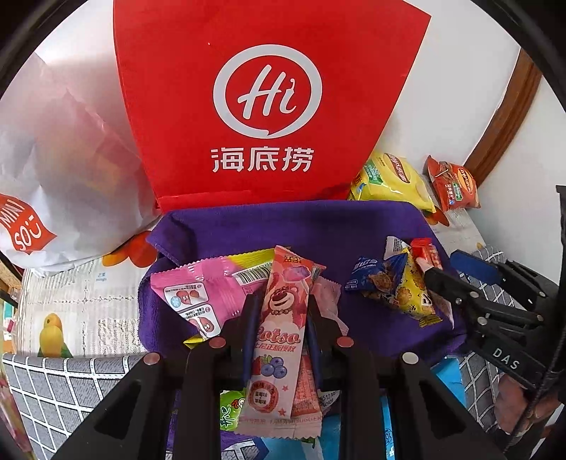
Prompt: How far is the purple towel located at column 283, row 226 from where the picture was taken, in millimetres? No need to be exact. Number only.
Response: 244

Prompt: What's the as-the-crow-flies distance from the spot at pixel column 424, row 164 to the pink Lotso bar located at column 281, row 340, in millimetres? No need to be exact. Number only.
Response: 492

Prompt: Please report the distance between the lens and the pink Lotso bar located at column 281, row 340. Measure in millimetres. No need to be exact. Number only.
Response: 93

